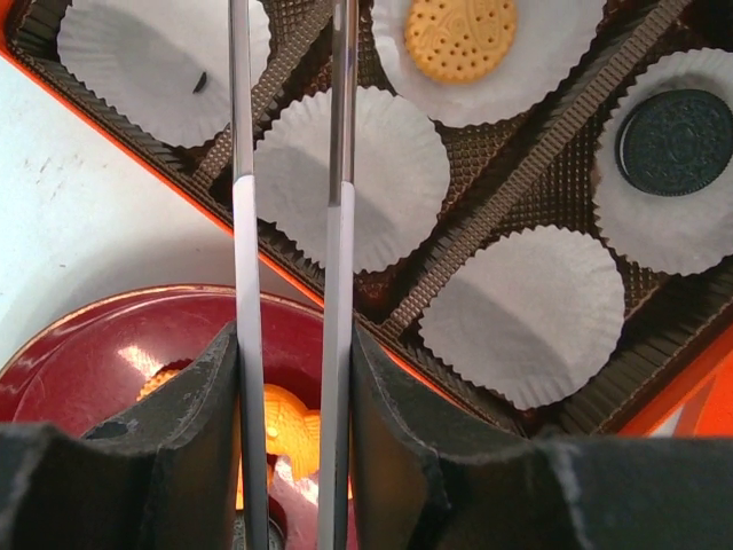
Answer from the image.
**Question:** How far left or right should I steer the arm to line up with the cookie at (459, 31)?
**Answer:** 7.2 centimetres right

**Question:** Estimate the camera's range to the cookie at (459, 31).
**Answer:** 21.6 centimetres

